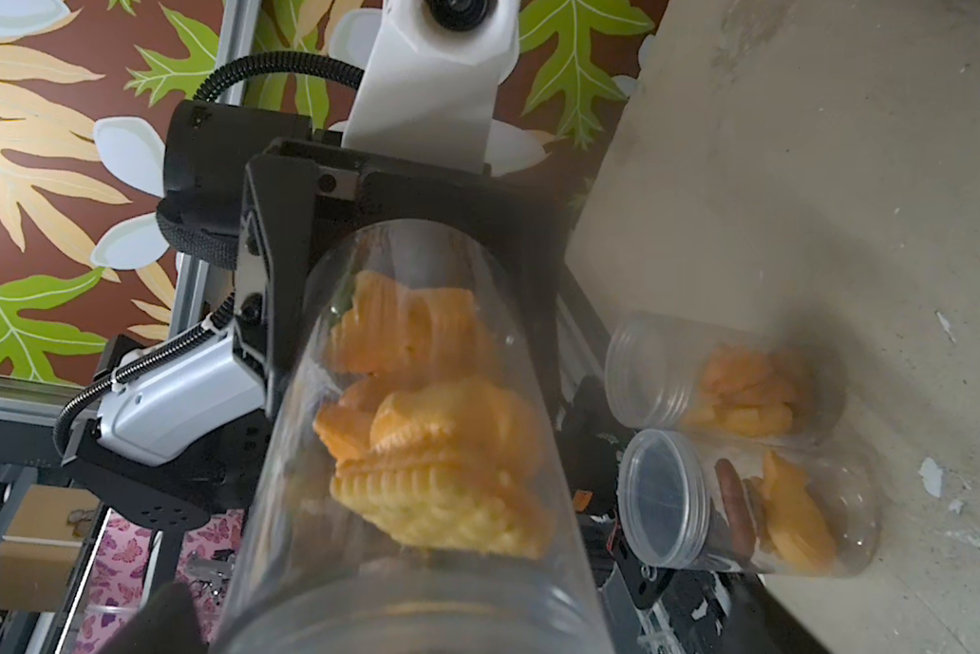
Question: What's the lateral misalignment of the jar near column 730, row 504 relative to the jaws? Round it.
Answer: 0.14 m to the right

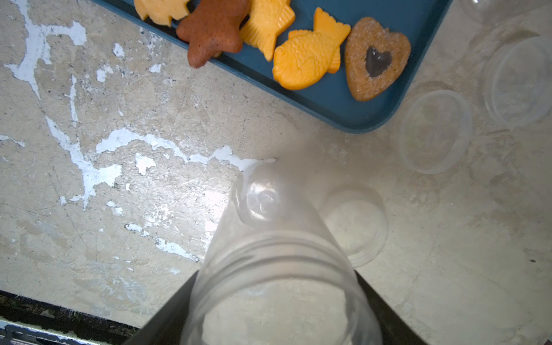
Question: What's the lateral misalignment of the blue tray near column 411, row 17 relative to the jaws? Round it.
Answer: 0.10 m to the right

